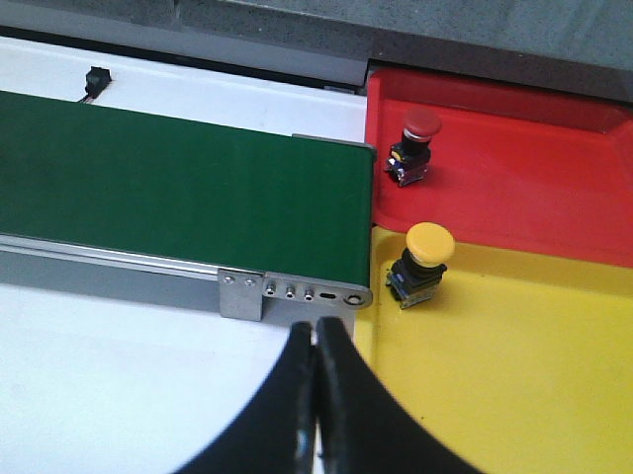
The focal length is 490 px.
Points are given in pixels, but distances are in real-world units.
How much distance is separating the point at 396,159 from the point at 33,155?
0.327m

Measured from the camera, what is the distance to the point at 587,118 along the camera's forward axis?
23.26 inches

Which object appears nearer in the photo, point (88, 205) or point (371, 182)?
point (88, 205)

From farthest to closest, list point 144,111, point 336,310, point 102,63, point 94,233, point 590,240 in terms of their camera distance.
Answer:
point 102,63 > point 144,111 > point 590,240 > point 336,310 > point 94,233

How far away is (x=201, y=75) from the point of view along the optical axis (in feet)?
1.949

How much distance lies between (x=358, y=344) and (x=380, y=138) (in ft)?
0.883

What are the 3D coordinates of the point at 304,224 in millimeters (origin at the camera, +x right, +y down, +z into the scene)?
(-7, -1, 381)

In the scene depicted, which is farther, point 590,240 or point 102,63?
point 102,63

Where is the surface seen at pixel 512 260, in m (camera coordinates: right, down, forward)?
(0.179, 0.031, 0.438)

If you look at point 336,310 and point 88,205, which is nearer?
point 88,205

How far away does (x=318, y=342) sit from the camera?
0.327 feet

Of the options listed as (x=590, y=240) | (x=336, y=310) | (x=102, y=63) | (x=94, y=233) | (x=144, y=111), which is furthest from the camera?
(x=102, y=63)

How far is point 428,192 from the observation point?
51.2cm

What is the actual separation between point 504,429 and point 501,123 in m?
0.371

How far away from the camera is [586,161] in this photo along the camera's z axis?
0.569 metres

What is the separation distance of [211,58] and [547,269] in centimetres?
44.3

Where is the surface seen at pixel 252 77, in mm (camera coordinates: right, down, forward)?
(-75, -183, 604)

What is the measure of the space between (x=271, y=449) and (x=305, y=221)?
1.049 feet

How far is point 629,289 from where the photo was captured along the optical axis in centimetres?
44.3

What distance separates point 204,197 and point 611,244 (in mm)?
398

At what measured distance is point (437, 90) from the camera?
0.589 meters

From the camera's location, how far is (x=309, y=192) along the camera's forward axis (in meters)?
0.403

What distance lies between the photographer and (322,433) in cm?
9.3
